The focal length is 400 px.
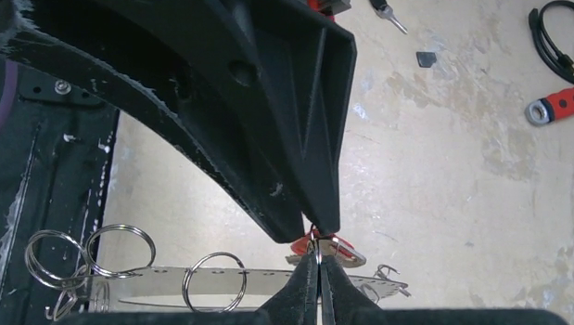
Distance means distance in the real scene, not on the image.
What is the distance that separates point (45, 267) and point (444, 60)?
48.9 centimetres

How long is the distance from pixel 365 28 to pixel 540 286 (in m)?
0.37

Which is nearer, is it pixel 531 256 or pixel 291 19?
pixel 291 19

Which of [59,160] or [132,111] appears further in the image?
[59,160]

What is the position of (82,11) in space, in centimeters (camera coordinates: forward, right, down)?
(11.2, -5.4, -4.0)

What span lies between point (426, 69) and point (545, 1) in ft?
0.92

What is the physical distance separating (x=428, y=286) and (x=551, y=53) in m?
0.40

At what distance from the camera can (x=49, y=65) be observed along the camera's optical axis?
121 millimetres

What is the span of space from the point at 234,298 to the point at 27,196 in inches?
7.80

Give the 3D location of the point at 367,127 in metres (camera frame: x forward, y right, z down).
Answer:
(0.455, 0.093, -0.039)

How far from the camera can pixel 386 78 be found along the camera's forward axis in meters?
0.48

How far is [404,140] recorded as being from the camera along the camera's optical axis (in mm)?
457

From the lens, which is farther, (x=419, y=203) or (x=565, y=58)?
(x=565, y=58)

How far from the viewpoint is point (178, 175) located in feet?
1.31

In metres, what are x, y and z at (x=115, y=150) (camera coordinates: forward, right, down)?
(0.397, -0.161, -0.010)

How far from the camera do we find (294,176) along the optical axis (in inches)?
5.52

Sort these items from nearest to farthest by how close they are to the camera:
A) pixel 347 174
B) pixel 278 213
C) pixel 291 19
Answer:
1. pixel 291 19
2. pixel 278 213
3. pixel 347 174

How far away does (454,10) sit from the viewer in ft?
1.80

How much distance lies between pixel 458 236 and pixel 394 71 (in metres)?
0.21

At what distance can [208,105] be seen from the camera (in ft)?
0.45

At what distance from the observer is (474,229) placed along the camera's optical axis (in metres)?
0.43

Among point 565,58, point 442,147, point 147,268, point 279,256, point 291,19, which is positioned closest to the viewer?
point 291,19

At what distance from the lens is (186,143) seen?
0.14 m
